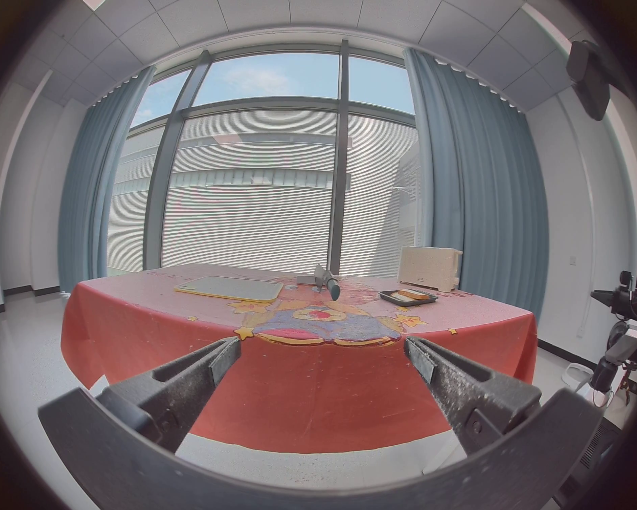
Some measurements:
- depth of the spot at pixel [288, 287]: 52.1 cm.
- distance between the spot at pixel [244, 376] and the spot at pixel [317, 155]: 130.2 cm.
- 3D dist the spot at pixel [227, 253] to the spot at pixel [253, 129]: 98.5 cm.
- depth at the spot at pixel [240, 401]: 21.9 cm.
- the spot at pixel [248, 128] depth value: 114.9 cm.
